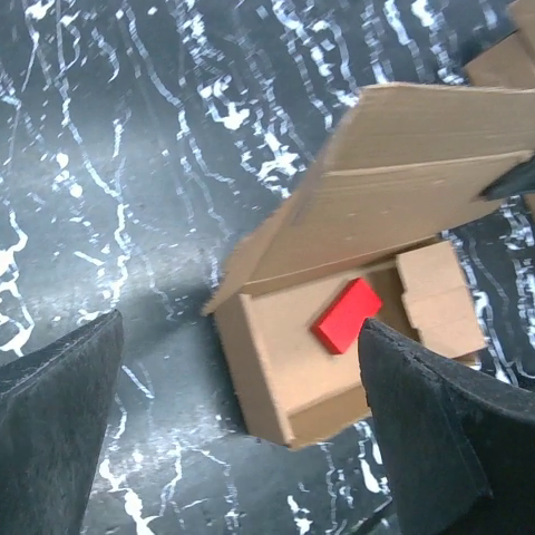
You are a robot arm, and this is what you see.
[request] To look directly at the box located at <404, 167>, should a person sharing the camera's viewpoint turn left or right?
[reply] right
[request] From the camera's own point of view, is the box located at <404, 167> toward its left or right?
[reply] right
